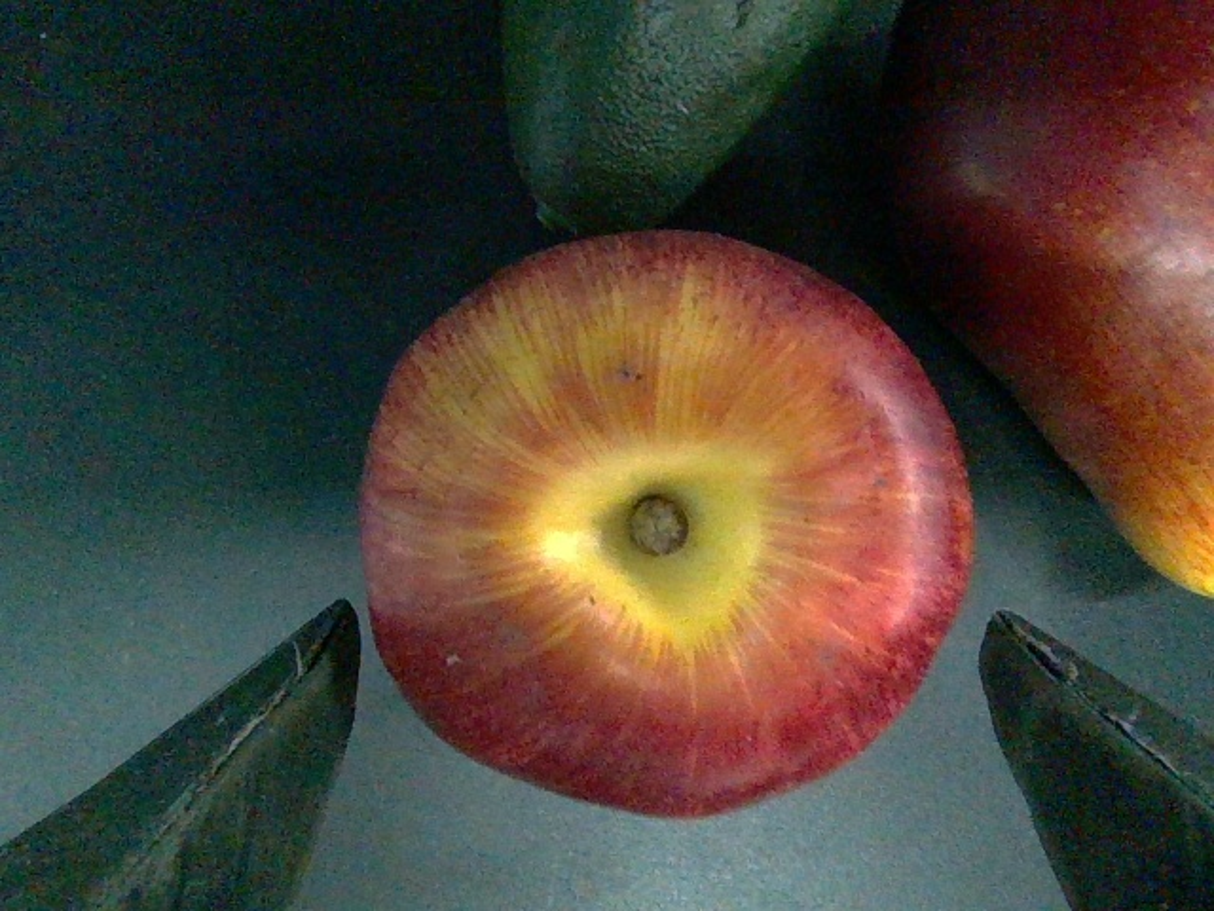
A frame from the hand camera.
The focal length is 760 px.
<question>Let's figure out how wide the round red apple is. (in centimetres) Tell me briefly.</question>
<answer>I'd estimate 7.0 cm.</answer>
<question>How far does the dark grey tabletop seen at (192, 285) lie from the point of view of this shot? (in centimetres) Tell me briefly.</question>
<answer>13.7 cm from the camera.</answer>
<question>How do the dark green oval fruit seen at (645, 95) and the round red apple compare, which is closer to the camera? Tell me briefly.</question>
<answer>The round red apple is closest.</answer>
